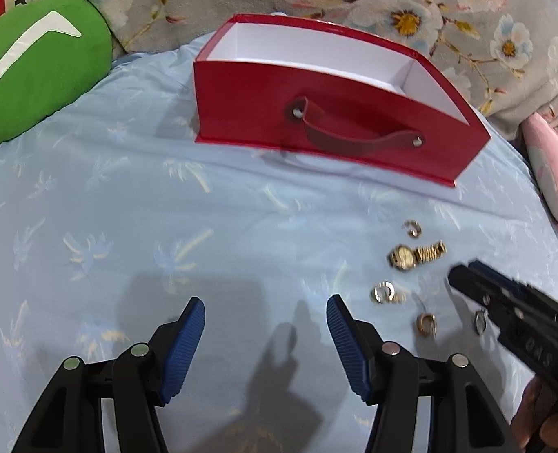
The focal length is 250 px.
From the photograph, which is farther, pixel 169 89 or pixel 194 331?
pixel 169 89

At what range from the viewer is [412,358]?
6.6 centimetres

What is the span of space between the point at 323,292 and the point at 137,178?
0.597 ft

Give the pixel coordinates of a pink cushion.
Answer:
[554,173]

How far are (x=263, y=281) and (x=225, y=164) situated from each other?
4.65 inches

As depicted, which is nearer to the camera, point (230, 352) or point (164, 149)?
point (230, 352)

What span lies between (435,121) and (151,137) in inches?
11.68

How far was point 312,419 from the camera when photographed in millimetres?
111

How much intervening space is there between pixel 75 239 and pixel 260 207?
155 mm

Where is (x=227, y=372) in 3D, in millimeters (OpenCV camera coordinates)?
(-28, 82, 122)

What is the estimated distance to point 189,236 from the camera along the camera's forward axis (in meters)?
0.171

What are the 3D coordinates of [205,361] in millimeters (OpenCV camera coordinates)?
(-41, 77, 123)

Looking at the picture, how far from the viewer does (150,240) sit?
16.4 cm

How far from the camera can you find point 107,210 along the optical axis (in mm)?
172

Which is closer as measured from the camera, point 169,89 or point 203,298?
point 203,298

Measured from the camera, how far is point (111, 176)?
19.4cm

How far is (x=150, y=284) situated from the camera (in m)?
0.145

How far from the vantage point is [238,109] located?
213 mm
